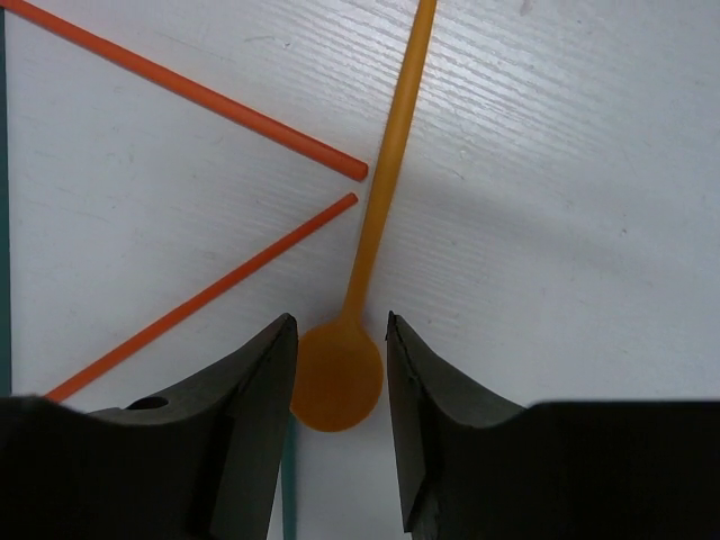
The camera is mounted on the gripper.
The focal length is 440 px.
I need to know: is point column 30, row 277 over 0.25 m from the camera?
No
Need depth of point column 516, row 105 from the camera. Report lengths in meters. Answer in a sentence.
The camera is 0.156 m from point column 516, row 105.
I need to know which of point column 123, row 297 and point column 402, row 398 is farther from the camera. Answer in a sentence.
Point column 123, row 297 is the more distant one.
